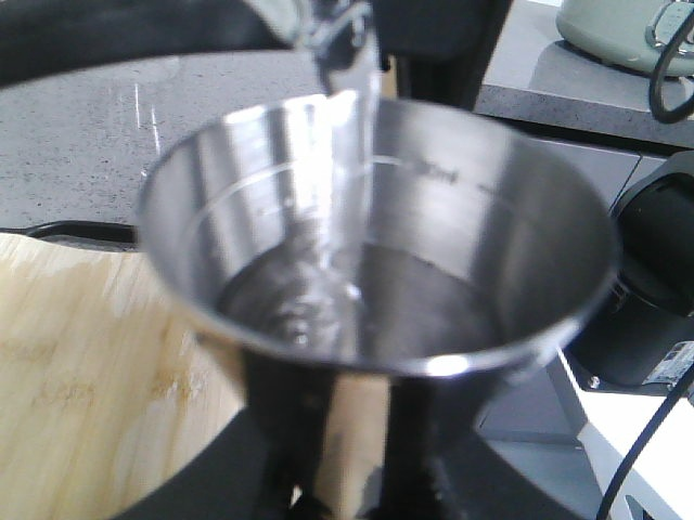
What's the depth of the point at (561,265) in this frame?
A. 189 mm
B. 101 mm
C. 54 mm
B

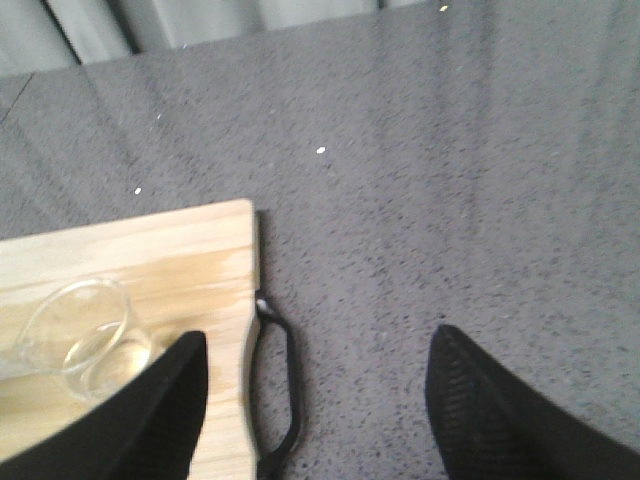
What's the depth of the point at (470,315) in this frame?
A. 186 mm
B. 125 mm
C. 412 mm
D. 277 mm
D

